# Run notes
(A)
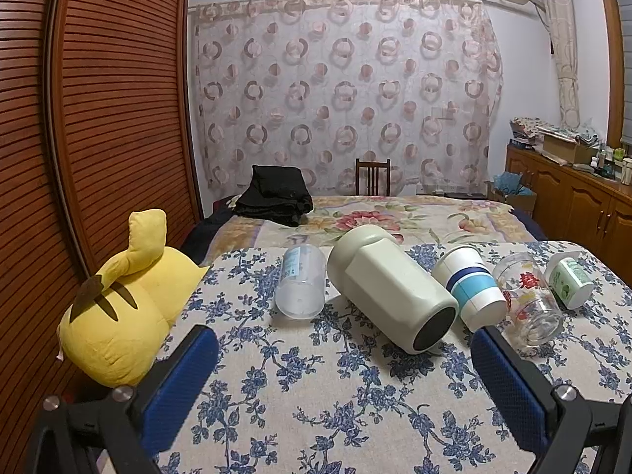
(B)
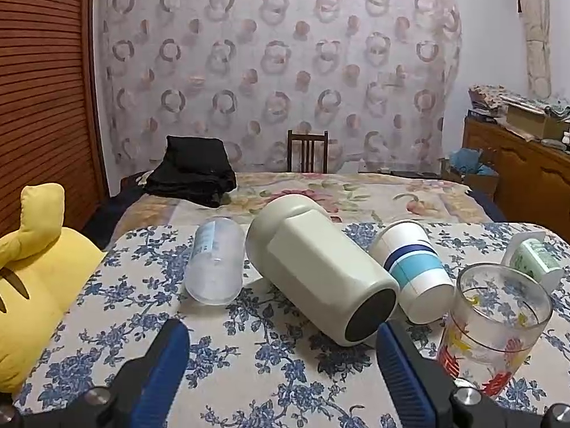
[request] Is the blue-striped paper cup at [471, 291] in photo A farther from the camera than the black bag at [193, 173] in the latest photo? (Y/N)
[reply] N
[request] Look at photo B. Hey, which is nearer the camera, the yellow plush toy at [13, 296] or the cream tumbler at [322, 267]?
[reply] The cream tumbler
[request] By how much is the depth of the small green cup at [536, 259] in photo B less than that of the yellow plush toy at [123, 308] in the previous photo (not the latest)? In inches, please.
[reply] 6.0in
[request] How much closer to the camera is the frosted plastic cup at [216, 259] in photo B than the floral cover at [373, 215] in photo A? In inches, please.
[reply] 40.4in
